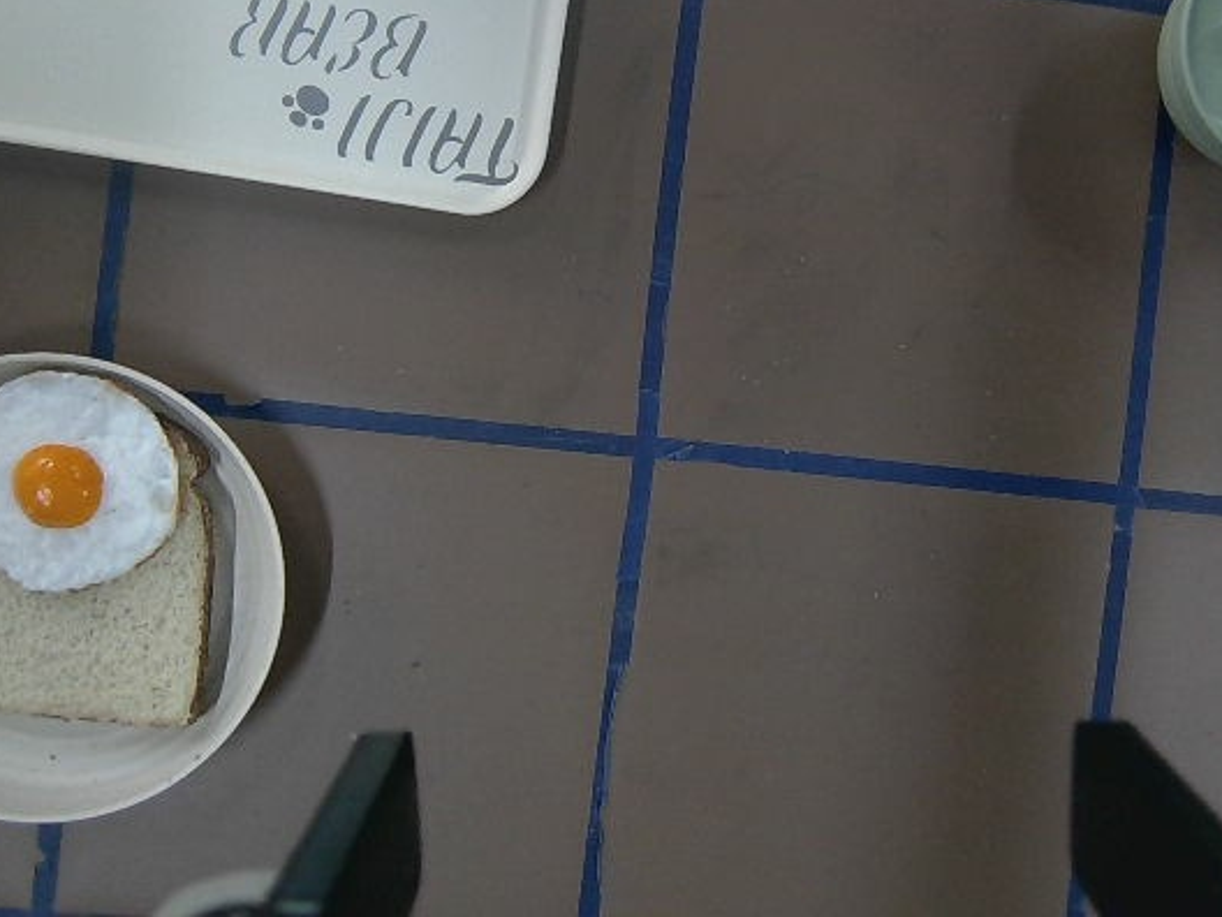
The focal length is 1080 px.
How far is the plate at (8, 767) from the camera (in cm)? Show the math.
True size ≈ 19.5 cm
Edges: (98, 362), (98, 813)
Size in the image = 813 - 362 = 451 px
Distance = focal length * true size / size in the image = 1080 * 19.5 / 451 = 46.7 cm
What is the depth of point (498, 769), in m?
0.498
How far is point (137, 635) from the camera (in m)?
0.463
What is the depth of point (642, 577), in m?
0.502
